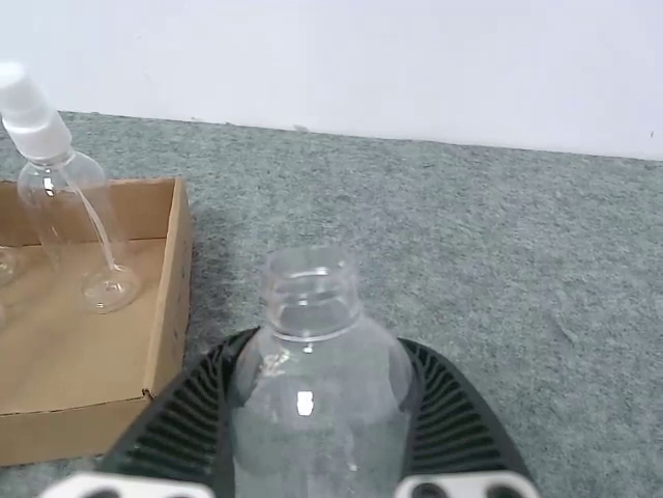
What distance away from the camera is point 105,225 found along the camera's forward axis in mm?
246

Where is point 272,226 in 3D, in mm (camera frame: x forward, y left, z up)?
(327, 38, 15)

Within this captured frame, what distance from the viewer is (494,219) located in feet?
1.099

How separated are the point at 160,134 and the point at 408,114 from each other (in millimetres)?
208

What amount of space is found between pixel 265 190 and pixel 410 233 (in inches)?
4.43

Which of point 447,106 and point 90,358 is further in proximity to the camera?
point 447,106

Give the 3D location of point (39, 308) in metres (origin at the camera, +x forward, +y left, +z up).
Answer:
(0.277, 0.169, -0.036)

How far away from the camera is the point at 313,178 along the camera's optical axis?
0.360 metres

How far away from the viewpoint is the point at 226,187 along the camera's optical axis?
0.352 m

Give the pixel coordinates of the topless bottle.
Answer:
(311,311)

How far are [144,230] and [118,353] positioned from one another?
8.2 centimetres

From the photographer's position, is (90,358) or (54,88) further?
(54,88)

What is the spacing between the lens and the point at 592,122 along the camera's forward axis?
37.7cm

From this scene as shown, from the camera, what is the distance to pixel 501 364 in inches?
10.32

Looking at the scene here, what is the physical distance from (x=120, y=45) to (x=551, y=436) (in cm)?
39.9

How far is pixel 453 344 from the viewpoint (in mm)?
269

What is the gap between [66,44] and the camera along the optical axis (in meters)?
0.375
